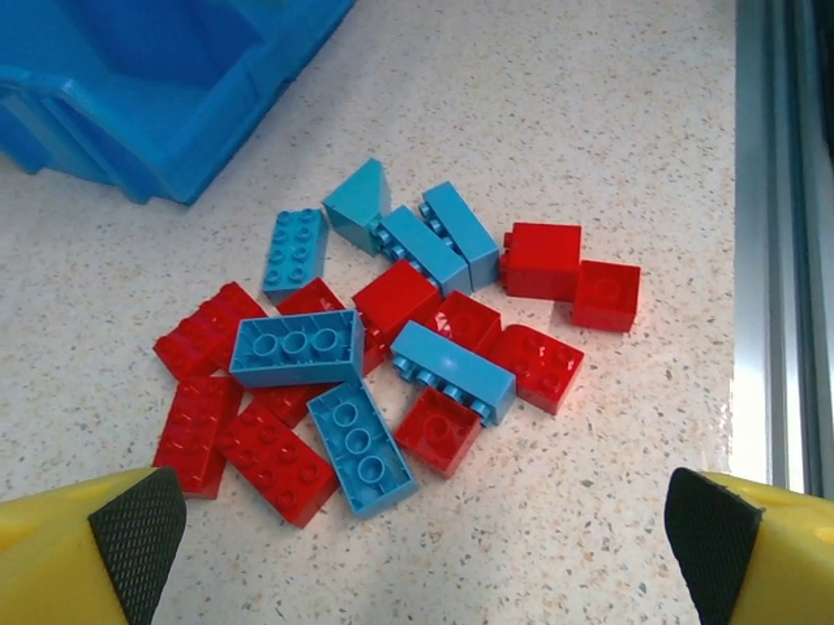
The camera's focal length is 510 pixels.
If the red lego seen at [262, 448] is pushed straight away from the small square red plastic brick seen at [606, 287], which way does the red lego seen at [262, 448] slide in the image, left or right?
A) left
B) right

A)

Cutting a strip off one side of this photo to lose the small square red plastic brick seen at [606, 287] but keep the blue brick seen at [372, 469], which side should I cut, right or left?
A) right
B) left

A)

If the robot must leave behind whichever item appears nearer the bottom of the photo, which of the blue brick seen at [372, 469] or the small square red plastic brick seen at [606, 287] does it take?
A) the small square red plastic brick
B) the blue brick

A)

